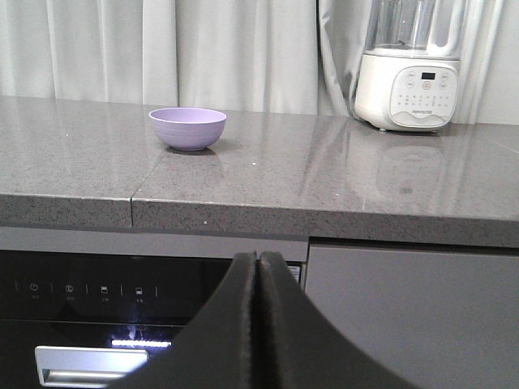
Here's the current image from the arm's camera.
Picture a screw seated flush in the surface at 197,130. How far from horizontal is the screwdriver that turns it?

around 15°

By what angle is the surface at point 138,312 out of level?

around 90°

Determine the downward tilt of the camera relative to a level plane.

around 22°

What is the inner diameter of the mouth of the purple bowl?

around 0.13 m

